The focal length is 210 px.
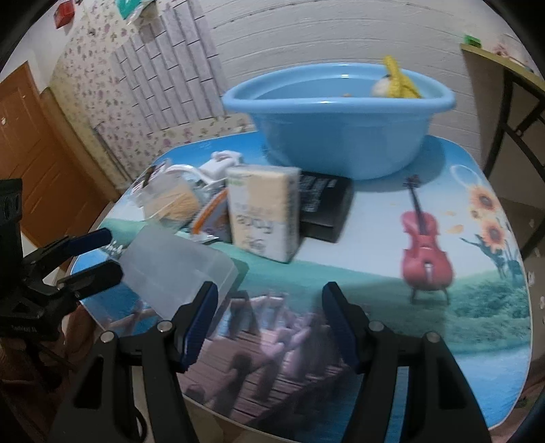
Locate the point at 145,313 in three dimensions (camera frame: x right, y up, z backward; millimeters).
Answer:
(-110, -74, -151)

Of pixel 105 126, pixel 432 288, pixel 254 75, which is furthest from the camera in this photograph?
pixel 105 126

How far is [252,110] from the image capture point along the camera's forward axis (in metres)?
0.132

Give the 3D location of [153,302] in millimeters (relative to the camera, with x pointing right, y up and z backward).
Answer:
(-88, -55, -134)

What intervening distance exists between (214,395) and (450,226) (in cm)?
22.3

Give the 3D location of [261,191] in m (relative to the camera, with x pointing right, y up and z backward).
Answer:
(-0.005, 0.023, -0.127)

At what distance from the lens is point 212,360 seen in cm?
11.6

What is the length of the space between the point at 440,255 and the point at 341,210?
0.089 meters

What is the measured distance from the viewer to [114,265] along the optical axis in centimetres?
10.9

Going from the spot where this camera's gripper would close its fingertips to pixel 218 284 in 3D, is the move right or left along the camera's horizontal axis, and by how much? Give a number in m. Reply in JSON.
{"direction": "left", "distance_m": 0.036}

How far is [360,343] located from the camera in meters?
0.065

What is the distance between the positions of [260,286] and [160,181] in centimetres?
21.0

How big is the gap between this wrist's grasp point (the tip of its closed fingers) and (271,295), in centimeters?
1.3

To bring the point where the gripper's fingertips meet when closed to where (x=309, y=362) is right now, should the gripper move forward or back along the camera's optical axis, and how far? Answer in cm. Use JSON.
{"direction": "back", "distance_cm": 2.6}

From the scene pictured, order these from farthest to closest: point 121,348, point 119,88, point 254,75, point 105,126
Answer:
point 105,126
point 119,88
point 254,75
point 121,348

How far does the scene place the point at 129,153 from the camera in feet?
3.835

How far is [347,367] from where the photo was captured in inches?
3.75

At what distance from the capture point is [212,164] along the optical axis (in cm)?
23.3

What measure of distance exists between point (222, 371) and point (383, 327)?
0.100 metres

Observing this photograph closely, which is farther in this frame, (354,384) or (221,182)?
(221,182)

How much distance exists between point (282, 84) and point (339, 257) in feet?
0.873

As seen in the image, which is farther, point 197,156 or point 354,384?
point 197,156

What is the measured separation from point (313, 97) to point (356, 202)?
8.13 inches

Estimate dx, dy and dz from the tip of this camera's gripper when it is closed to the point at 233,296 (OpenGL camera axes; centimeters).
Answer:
(-2.8, -1.2, -1.6)

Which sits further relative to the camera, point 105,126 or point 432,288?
point 105,126

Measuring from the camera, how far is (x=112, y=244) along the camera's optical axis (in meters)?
0.236

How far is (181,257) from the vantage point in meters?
0.147
